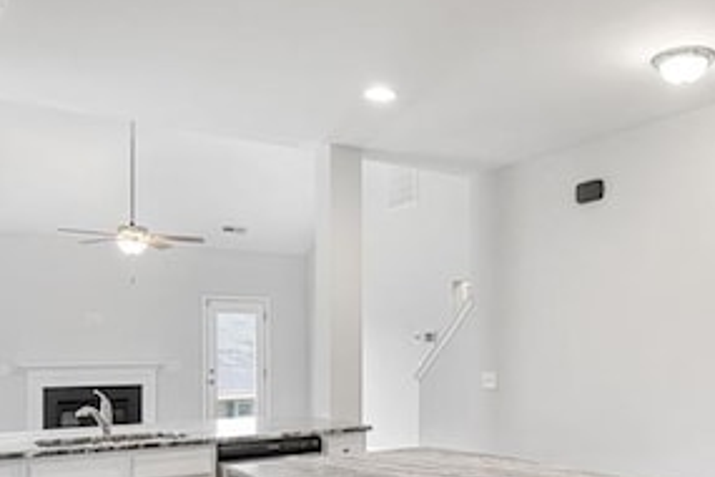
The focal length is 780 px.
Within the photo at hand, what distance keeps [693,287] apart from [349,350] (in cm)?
221

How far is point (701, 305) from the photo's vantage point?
4055 millimetres

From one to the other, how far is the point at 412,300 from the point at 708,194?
4549 mm

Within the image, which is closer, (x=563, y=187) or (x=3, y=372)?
(x=563, y=187)

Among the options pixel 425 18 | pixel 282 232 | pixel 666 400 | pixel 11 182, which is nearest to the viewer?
pixel 425 18

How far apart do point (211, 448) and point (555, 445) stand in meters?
2.29

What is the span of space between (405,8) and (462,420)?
3673 mm

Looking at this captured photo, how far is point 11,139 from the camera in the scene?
753cm

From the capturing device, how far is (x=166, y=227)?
29.6ft

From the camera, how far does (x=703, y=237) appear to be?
4092mm

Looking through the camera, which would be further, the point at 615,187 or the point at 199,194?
the point at 199,194

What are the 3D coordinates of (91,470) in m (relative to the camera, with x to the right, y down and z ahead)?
(-1.26, 1.14, 3.88)

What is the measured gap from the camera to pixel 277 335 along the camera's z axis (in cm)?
1014

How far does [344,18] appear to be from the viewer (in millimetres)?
3324

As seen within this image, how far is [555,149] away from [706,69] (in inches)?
70.6

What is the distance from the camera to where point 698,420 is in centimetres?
398

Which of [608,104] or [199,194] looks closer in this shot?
[608,104]

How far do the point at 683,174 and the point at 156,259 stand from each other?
671 cm

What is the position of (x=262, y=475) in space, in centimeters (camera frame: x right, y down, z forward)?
(-34, 87, 282)

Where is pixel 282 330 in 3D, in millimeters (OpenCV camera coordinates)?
(-924, 1208, 10197)

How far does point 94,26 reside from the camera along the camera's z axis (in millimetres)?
3540

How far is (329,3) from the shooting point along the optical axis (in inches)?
126

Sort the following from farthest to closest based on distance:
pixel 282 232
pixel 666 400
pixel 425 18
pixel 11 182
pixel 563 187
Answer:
1. pixel 282 232
2. pixel 11 182
3. pixel 563 187
4. pixel 666 400
5. pixel 425 18
